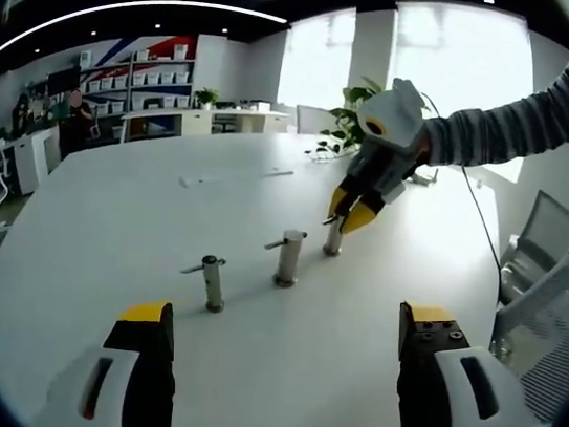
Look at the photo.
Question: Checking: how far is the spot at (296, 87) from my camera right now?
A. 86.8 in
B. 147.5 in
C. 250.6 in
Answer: B.

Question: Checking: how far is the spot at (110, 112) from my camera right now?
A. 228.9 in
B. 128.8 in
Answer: B.

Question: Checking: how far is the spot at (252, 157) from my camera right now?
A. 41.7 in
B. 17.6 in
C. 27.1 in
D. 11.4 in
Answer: C.

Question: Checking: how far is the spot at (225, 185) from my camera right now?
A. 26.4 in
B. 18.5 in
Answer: B.

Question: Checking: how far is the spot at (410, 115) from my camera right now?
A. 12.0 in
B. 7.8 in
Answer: B.

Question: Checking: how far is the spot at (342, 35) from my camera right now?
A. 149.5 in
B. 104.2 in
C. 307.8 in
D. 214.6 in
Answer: B.

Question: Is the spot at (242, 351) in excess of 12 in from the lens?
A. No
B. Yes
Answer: A.

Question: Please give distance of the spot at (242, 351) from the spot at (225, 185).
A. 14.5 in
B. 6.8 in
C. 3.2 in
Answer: A.

